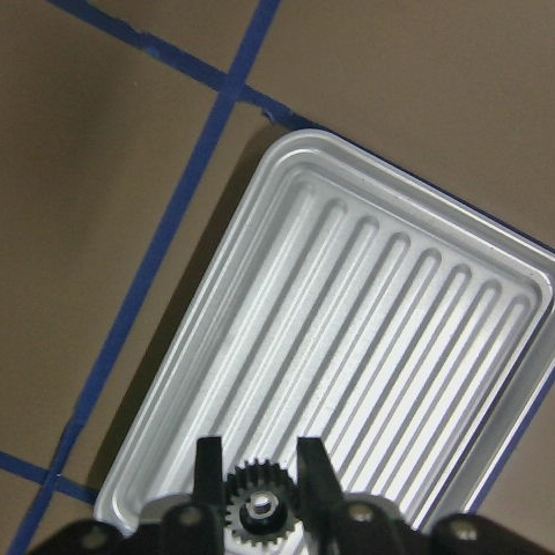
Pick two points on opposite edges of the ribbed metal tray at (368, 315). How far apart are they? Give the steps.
True span ≈ 20.2 cm
Edge pixels: (187, 312), (494, 466)
Apparent span = √((494 − 187)² + (466 − 312)²) = 343 px
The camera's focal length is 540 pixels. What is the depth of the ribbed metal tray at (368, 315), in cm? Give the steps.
Distance = focal length × true span ÷ apparent span = 540 × 20.2 ÷ 343 = 31.8 cm
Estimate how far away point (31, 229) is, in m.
0.283
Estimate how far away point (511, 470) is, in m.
0.321
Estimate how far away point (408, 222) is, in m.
0.292
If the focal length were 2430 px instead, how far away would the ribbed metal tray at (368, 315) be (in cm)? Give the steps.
Distance = focal length × true span ÷ apparent span = 2430 × 20.2 ÷ 343 = 143.1 cm
